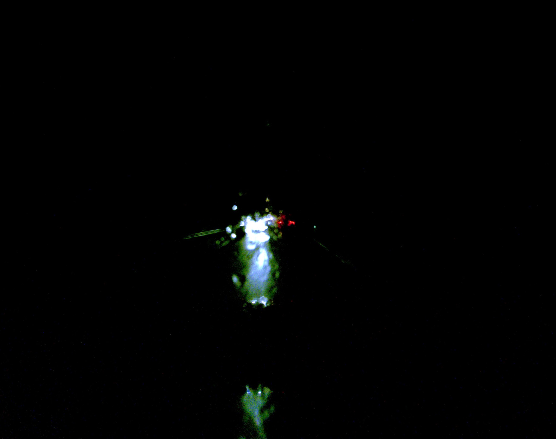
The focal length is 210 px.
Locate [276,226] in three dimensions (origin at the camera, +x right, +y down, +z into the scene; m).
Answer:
(-0.82, 1.21, 31.20)

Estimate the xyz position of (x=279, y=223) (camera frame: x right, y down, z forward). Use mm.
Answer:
(-413, 806, 31281)

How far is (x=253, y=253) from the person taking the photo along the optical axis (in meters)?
8.71

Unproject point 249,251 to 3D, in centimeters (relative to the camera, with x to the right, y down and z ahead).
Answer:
(-147, 151, 954)

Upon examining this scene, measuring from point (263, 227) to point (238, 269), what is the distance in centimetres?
1941

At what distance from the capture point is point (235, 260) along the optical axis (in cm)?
735

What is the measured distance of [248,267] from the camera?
6483 millimetres

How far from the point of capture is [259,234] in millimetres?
25637

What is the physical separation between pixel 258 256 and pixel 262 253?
0.84 metres

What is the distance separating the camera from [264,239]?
14221 millimetres

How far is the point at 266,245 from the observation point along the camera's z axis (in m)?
11.8

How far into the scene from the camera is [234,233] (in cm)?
2270

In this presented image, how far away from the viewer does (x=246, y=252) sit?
30.2 ft

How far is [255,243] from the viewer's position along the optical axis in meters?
12.3
